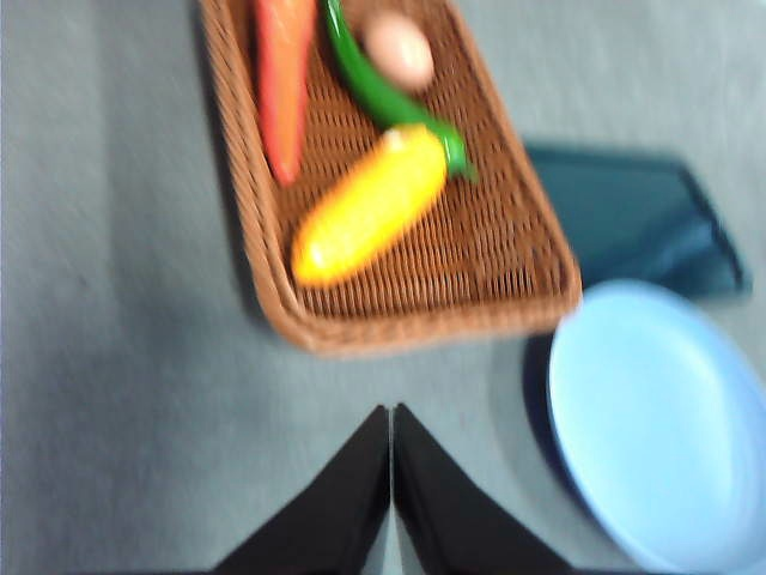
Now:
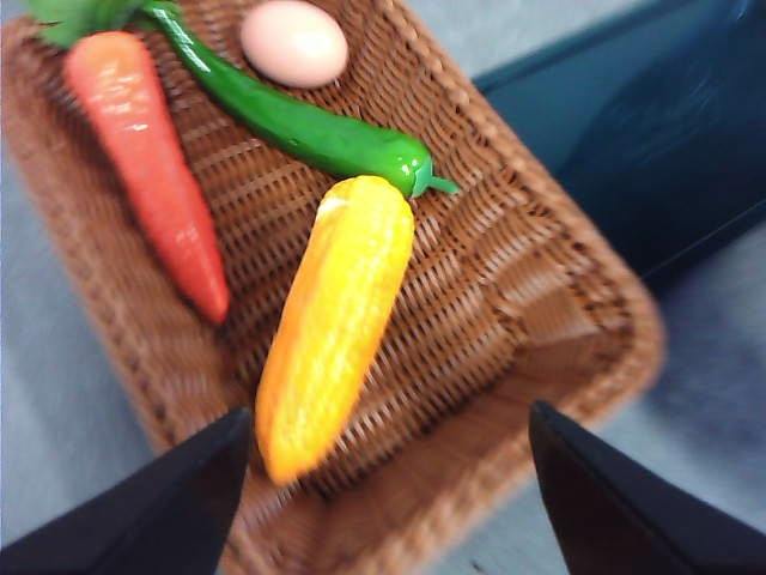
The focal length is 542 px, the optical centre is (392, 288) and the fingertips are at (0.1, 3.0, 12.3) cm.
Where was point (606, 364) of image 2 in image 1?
[543, 295]
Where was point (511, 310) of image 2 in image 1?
[481, 270]
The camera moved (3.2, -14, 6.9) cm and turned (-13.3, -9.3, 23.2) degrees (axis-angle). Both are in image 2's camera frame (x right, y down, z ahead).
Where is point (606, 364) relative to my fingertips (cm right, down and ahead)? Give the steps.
Match in image 1: (543, 295)
Lens distortion: small
With the camera's turn undone = (543, 295) rotated by (13.3, 9.3, -23.2) degrees = (612, 81)
Parallax in y = 81 − 364 = -283 px
Pixels from centre = 81 − 288 = -207 px
Depth = (focal length × move down − pixels from centre × move ahead) / parallax = (542 × (-14) − (-207) × 6.9) / (-283) = (-7588 − (-1428.3)) / (-283) = -6159.7 / (-283) = 21.8 cm
Right of the camera = (x − centre x) × depth / focal length = (606 − 392) × 21.8 / 542 = 8.6 cm
Down from the camera = (y − centre y) × depth / focal length = (364 − 288) × 21.8 / 542 = 3.1 cm
Offset = (right, down, depth) − fingertips = (8.6, 3.1, 21.8) − (0.1, 3.0, 12.3) = (8.5, 0.1, 9.5) cm
Between the fingers? no
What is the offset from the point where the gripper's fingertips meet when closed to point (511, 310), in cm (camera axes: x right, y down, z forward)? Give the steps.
Match in image 1: (481, 270)
Lens distortion: small
With the camera's turn undone = (481, 270) rotated by (13.3, 9.3, -23.2) degrees = (536, 85)
Parallax in y = 85 − 310 = -225 px
Pixels from centre = 85 − 288 = -203 px
Depth = (focal length × move down − pixels from centre × move ahead) / parallax = (542 × (-14) − (-203) × 6.9) / (-225) = (-7588 − (-1400.7)) / (-225) = -6187.3 / (-225) = 27.5 cm
Right of the camera = (x − centre x) × depth / focal length = (511 − 392) × 27.5 / 542 = 6.0 cm
Down from the camera = (y − centre y) × depth / focal length = (310 − 288) × 27.5 / 542 = 1.1 cm
Offset = (right, down, depth) − fingertips = (6.0, 1.1, 27.5) − (0.1, 3.0, 12.3) = (5.9, -1.9, 15.2) cm
Between the fingers? no
